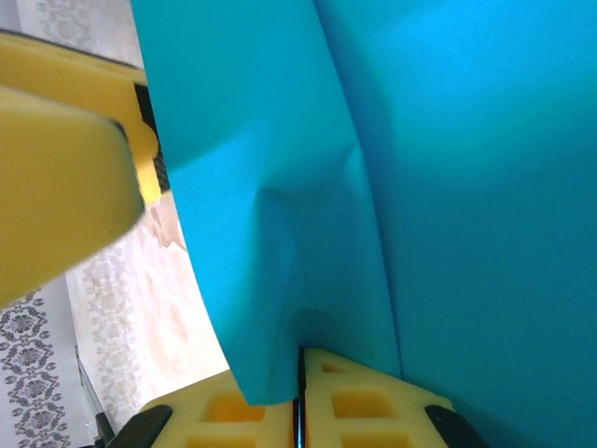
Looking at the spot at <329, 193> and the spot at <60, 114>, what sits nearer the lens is the spot at <60, 114>.
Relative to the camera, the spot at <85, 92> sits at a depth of 0.078 metres.
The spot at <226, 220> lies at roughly 0.062 metres from the camera.
